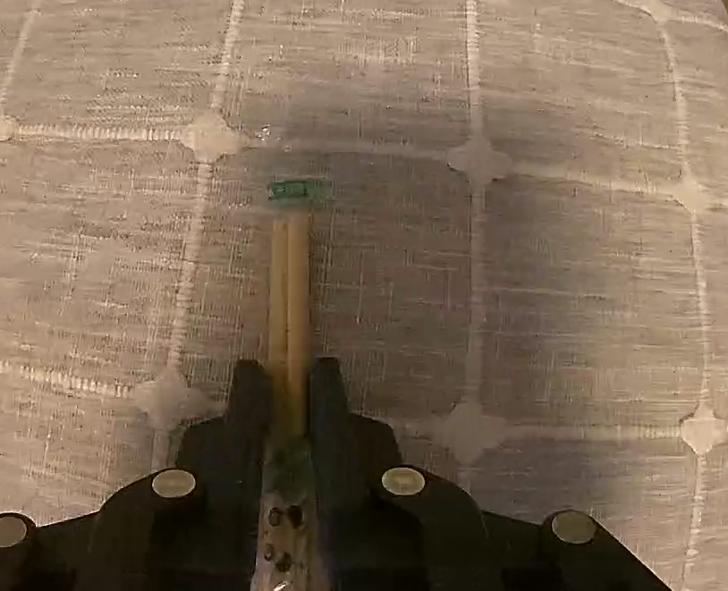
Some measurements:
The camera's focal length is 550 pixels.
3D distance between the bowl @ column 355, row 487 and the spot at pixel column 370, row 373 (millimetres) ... Can't see any bowl.
grey checked tablecloth position in the image ... column 108, row 146
the spot at pixel column 437, row 133 observed depth (millimetres) ... 142
camera range to the spot at pixel column 668, row 297 (millimetres) ... 138
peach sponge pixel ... Not in the image.
